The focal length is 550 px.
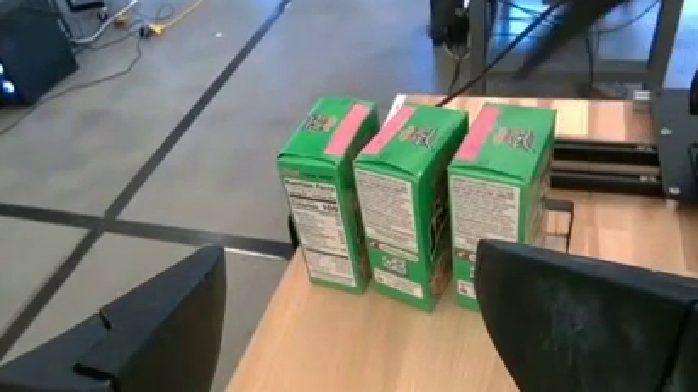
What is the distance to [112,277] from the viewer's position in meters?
1.84

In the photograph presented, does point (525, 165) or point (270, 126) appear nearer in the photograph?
point (525, 165)

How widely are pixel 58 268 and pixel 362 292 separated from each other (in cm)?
185.6

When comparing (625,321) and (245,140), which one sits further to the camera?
(245,140)

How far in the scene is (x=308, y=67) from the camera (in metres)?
2.79

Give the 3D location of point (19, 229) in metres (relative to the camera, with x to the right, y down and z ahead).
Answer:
(-1.341, 0.140, 2.119)

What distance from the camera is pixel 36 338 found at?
167.8 cm

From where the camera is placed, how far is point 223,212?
79.15 inches

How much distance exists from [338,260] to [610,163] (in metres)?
0.43

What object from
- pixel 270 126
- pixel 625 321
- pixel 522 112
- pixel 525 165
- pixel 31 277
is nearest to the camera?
pixel 625 321

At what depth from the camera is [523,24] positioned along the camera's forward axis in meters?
2.55

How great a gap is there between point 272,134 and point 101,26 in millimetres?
2033

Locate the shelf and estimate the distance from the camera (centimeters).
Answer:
(360, 370), 35.7 centimeters

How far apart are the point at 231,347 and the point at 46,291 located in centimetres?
77.1

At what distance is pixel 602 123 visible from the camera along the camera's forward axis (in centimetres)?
75.0

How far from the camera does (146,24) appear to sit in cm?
347.2

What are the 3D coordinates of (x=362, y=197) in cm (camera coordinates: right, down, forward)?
(0.7, 0.1, 33.6)

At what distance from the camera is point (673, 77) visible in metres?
2.21
